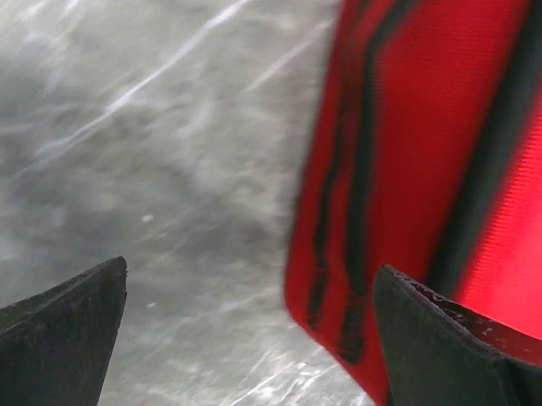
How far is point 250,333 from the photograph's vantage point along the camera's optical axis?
237 mm

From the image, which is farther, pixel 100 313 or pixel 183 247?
pixel 183 247

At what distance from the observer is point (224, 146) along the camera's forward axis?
186mm

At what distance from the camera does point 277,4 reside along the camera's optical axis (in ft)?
0.573

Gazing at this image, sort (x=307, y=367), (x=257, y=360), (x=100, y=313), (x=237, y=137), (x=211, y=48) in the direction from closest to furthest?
(x=100, y=313) → (x=211, y=48) → (x=237, y=137) → (x=257, y=360) → (x=307, y=367)

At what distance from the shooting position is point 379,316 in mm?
138

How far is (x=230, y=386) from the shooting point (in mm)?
246

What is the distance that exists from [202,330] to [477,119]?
158 millimetres

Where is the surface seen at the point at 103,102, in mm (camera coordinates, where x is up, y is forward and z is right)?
(36, 154, -60)

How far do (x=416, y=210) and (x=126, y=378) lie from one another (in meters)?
0.155

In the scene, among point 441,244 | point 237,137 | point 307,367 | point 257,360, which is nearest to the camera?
point 441,244

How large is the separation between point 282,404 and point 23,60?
244 mm

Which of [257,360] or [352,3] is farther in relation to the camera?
[257,360]

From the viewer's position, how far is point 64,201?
159 millimetres

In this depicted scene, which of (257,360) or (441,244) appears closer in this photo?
(441,244)

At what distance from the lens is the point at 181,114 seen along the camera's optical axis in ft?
0.560

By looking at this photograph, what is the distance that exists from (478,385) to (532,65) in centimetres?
9.7

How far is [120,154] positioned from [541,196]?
151 millimetres

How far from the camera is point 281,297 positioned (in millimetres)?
239

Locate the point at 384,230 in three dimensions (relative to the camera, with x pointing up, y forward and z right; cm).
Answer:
(-1.1, 16.7, 4.4)

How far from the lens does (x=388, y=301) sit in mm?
127

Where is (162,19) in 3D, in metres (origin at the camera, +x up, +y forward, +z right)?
(0.065, 0.154, -0.039)

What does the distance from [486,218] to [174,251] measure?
12.6 centimetres
